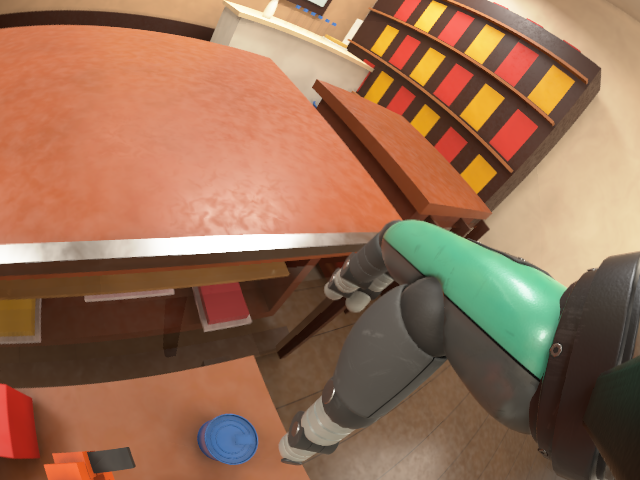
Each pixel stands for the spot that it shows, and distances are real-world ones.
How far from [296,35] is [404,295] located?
3.232 metres

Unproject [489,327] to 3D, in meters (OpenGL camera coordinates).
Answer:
(0.046, -0.024, -0.064)

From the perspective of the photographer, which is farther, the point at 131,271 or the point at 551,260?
the point at 551,260

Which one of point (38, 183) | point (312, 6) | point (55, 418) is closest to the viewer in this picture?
point (55, 418)

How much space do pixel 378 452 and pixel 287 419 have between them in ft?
1.824

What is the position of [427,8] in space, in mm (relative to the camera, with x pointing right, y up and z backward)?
(1305, 2809, -2424)

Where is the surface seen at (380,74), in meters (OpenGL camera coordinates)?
(0.774, 2.117, -3.117)

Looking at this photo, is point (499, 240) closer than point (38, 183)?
No

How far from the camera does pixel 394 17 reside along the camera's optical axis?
273.8cm

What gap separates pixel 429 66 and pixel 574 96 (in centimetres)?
162.1

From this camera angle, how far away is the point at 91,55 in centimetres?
62.6

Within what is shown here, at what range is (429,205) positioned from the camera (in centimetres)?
113.5

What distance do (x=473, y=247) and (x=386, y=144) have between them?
138.4 cm

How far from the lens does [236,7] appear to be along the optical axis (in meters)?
2.239

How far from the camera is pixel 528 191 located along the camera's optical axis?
92.50 inches

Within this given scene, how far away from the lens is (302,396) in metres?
1.245

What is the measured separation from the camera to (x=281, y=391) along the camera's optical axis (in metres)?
1.214

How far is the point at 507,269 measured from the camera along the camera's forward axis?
0.074 m

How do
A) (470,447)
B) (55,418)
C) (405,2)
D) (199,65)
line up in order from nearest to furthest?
(55,418) → (199,65) → (470,447) → (405,2)

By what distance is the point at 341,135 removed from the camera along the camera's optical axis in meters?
1.611

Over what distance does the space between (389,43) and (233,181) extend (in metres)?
3.548

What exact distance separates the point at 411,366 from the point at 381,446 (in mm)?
1592

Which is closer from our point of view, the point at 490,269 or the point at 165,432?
the point at 490,269
